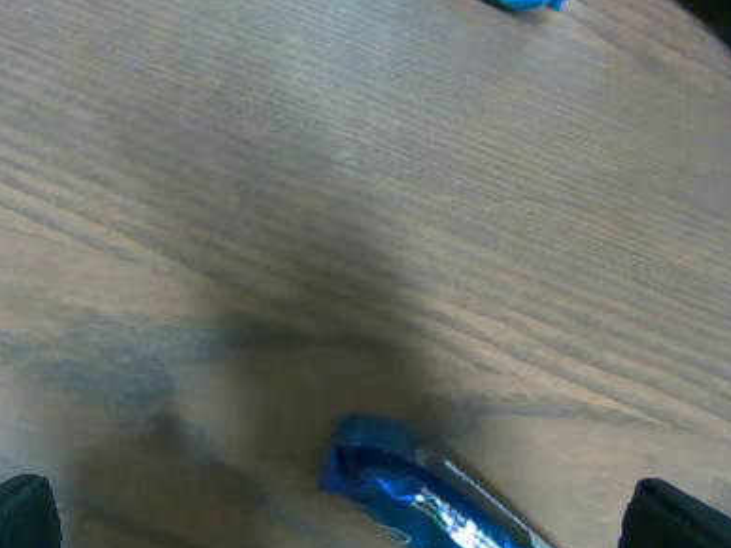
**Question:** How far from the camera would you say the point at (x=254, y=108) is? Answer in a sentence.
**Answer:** The range from the camera to the point at (x=254, y=108) is 238 millimeters.

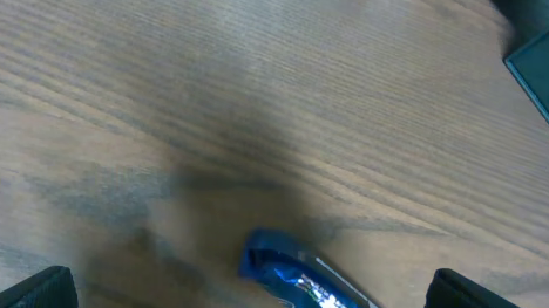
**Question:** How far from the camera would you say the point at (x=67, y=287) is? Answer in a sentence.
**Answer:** The range from the camera to the point at (x=67, y=287) is 90 millimeters.

